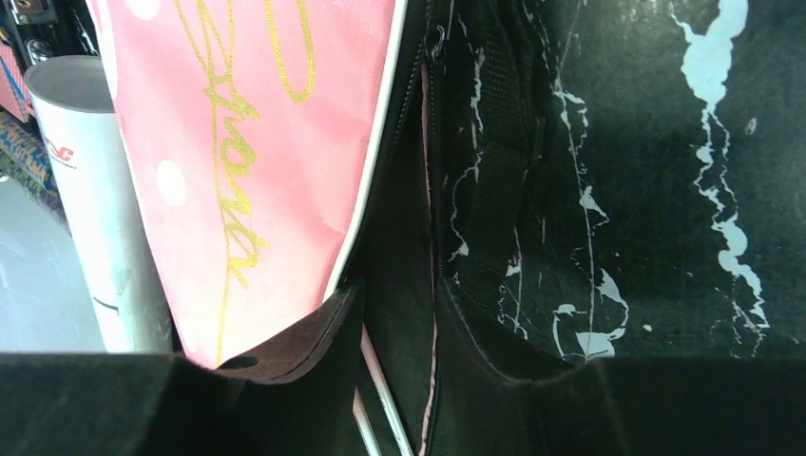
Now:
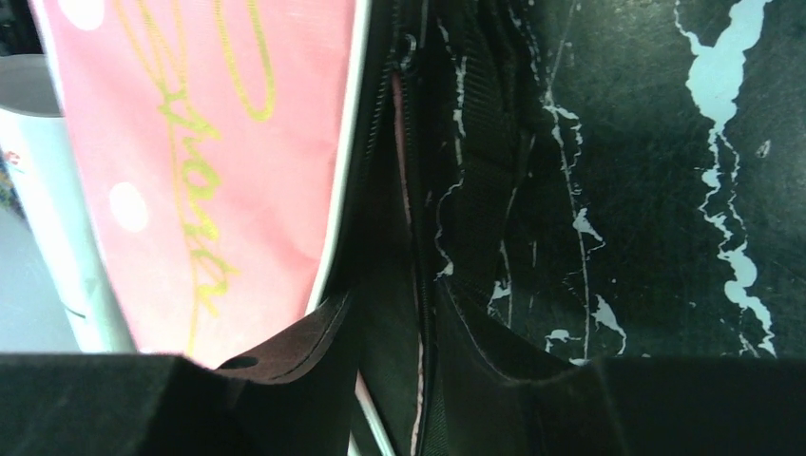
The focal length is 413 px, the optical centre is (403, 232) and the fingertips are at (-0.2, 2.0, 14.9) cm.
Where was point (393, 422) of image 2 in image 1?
[405, 405]
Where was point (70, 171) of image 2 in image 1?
[111, 161]
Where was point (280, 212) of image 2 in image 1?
[311, 187]
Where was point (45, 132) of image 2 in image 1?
[92, 126]
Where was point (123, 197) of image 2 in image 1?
[166, 174]
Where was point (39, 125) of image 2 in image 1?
[88, 120]
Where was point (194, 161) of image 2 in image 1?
[233, 139]
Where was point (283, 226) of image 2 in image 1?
[317, 200]
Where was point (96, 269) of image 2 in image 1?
[128, 258]
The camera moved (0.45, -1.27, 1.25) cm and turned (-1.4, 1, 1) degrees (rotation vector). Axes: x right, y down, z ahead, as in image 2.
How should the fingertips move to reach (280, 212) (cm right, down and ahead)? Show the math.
Same point in image 1: (311, 187)
Lens distortion: small
With the camera's turn undone = (311, 187) rotated by (1.4, -1, -1) degrees = (302, 178)
Parallax in y = 178 - 212 = -34 px
Pixels from centre = 178 - 232 = -54 px
Depth = (focal length · move down - pixels from centre · move ahead) / parallax = (413 · (-1.27) - (-54) · 1.25) / (-34) = (-524.51 - (-67.5)) / (-34) = -457.01 / (-34) = 13.4 cm
Right of the camera = (x - centre x) · depth / focal length = (280 - 403) · 13.4 / 413 = -4.0 cm
Down from the camera = (y - centre y) · depth / focal length = (212 - 232) · 13.4 / 413 = -0.6 cm
From the fingertips = (right, down, depth) - fingertips = (-4.0, -0.6, 13.4) - (-0.2, 2.0, 14.9) = (-3.8, -2.6, -1.5) cm
Is that point where the fingertips would close? no
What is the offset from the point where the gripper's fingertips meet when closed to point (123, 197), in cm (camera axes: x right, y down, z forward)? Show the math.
Same point in image 1: (166, 174)
Lens distortion: small
With the camera's turn undone = (166, 174) rotated by (1.4, -1, -1) degrees = (154, 167)
Parallax in x = 154 - 123 = 31 px
Pixels from centre = 154 - 403 = -249 px
Depth = (focal length · move right - pixels from centre · move ahead) / parallax = (413 · 0.45 - (-249) · 1.25) / 31 = (185.85 - (-311.25)) / 31 = 497.1 / 31 = 16.0 cm
Right of the camera ≈ -11.0 cm
Down from the camera ≈ -1.4 cm
From the fingertips = (right, down, depth) - fingertips = (-11.0, -1.4, 16.0) - (-0.2, 2.0, 14.9) = (-10.8, -3.4, 1.1) cm
Is that point where the fingertips would close? no
